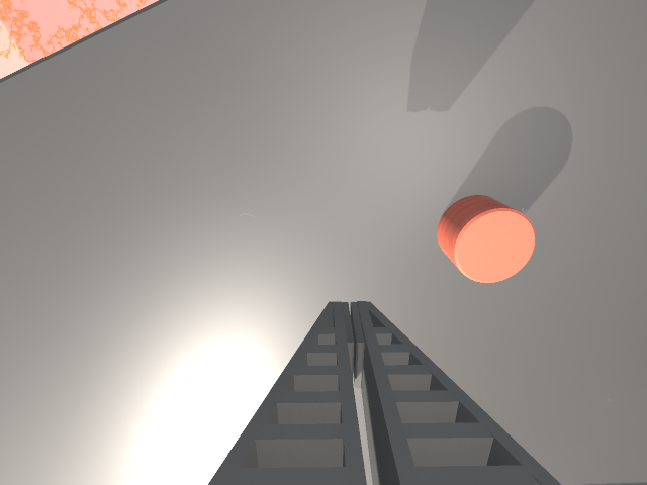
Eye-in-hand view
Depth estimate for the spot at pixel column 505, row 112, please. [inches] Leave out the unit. 5.9
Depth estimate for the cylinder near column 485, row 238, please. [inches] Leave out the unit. 5.7
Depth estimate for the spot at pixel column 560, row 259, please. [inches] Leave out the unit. 6.9
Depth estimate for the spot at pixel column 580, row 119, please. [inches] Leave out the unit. 5.9
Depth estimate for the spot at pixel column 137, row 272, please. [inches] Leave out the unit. 6.9
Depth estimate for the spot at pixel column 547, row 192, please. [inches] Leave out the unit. 6.4
